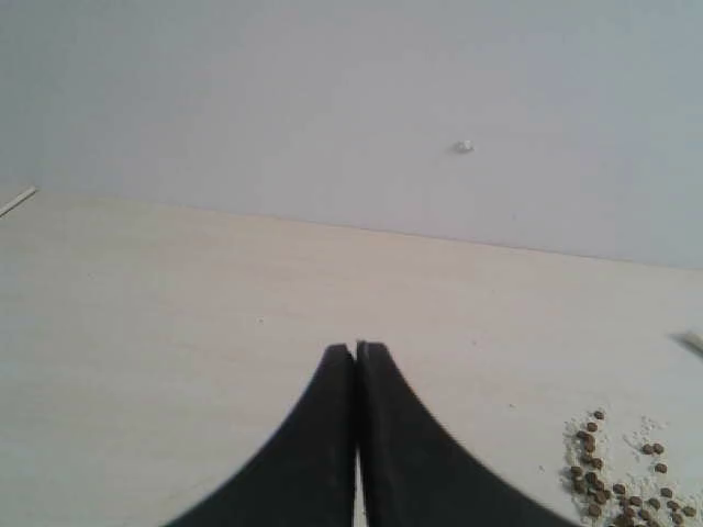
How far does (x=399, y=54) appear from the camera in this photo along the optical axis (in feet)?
1.902

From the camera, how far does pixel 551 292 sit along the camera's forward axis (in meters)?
0.622

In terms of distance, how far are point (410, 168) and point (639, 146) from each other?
0.264m

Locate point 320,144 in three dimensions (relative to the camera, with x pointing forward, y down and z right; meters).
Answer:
(0.640, -0.112, -0.035)

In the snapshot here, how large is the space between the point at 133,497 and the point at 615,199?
1.994ft

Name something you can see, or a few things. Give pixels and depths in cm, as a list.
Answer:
- beans (618, 489): 37.9 cm

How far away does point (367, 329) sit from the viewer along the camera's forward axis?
1.677 ft

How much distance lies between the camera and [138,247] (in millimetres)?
594

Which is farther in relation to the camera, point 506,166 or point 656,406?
point 506,166

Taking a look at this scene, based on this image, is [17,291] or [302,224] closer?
[17,291]

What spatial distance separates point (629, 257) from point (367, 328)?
1.361 ft

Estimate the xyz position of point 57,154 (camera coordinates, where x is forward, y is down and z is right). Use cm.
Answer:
(65.8, -10.2, -35.1)

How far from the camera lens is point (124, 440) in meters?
0.364

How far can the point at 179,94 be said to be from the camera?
611 millimetres

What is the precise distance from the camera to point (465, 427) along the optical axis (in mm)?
414

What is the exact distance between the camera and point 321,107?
61.5 cm

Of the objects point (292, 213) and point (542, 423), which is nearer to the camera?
point (542, 423)

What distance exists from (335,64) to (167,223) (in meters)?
0.273
